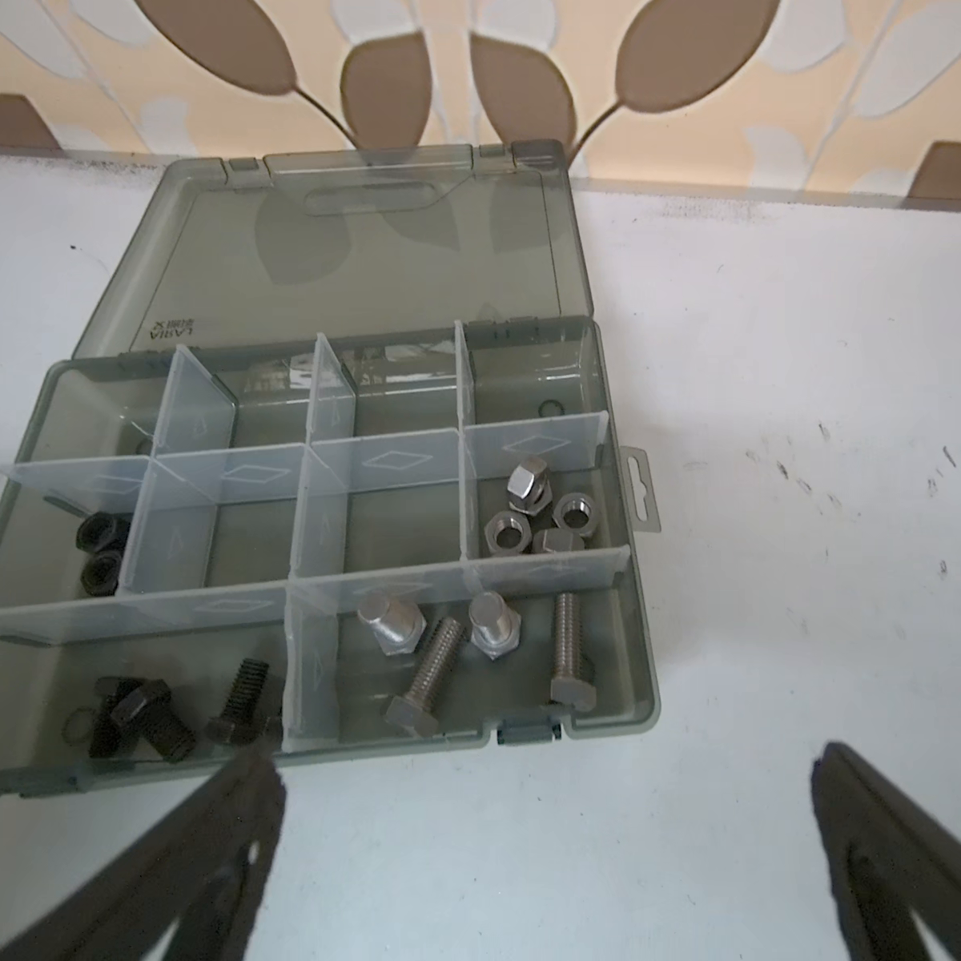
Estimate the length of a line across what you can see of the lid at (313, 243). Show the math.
True size ~ 32.8 cm
Edges: (121, 259), (575, 223)
Apparent size = sqrt((575 - 121)**2 + (259 - 223)**2) = 455 px
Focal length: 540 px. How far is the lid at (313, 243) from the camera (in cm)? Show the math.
Depth = focal length * true size / apparent size = 540 * 32.8 / 455 = 38.9 cm
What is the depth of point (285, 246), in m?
0.396
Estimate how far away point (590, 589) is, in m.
0.280
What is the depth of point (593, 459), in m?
0.293
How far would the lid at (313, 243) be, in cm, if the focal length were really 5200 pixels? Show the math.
Depth = focal length * true size / apparent size = 5200 * 32.8 / 455 = 374.9 cm
